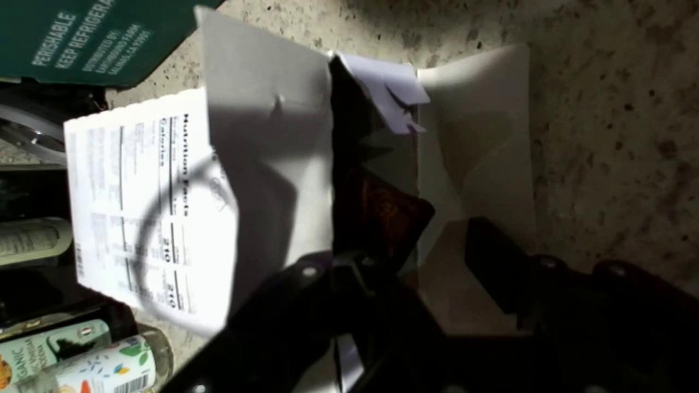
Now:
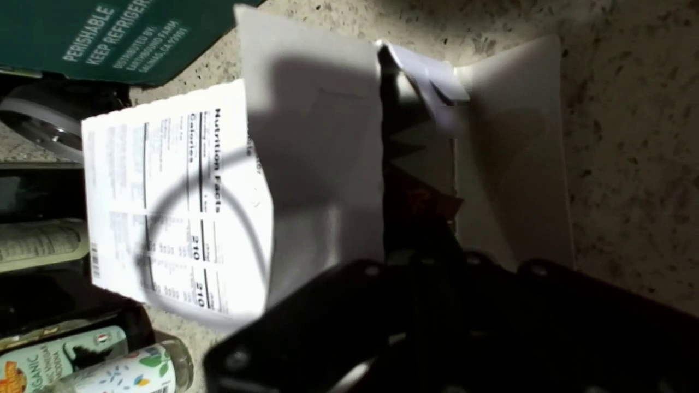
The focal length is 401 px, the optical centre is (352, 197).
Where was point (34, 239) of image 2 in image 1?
[14, 237]
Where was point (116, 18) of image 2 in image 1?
[78, 24]
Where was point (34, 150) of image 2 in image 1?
[17, 153]
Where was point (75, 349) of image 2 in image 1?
[59, 342]
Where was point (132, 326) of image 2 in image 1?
[115, 319]
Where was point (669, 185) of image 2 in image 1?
[567, 163]
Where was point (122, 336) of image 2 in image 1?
[105, 329]
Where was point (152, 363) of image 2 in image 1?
[131, 352]
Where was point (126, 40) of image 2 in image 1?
[92, 44]
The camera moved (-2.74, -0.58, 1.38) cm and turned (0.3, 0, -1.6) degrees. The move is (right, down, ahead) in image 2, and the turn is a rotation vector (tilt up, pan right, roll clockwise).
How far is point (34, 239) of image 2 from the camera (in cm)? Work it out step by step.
Same point in image 1: (14, 237)
Lens distortion: small
Corrected for the turn = (14, 237) rotated by (-0.3, 0, 1.6) degrees = (13, 230)
Shift in x = 13 - 34 = -21 px
Pixels from centre = 13 - 352 = -339 px
Depth = (focal length * move right - pixels from centre * move ahead) / shift = (401 * (-2.74) - (-339) * 1.38) / (-21) = (-1098.74 - (-467.82)) / (-21) = -630.92 / (-21) = 30.0 cm
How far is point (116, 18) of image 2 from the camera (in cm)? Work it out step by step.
Same point in image 1: (78, 24)
Lens distortion: small
Corrected for the turn = (78, 24) rotated by (-0.3, 0, 1.6) degrees = (84, 19)
Shift in x = 84 - 116 = -32 px
Pixels from centre = 84 - 352 = -268 px
Depth = (focal length * move right - pixels from centre * move ahead) / shift = (401 * (-2.74) - (-268) * 1.38) / (-32) = (-1098.74 - (-369.84)) / (-32) = -728.9 / (-32) = 22.8 cm
